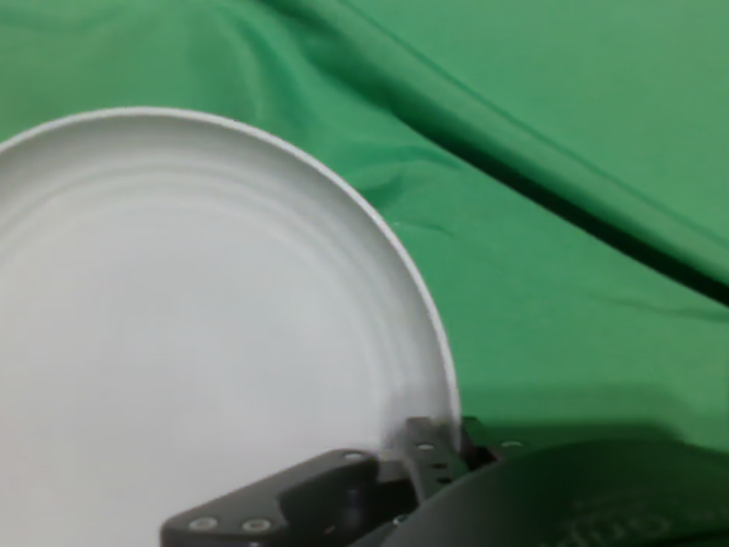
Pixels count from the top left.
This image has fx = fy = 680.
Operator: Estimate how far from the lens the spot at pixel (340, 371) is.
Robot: 202 mm
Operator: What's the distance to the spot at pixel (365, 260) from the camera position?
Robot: 201 mm
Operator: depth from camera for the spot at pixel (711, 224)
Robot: 226 mm
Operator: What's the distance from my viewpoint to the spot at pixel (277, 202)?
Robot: 203 mm
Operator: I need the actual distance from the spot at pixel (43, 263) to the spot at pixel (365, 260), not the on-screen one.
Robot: 98 mm
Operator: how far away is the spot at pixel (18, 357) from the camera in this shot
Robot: 206 mm
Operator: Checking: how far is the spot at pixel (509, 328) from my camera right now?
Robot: 228 mm
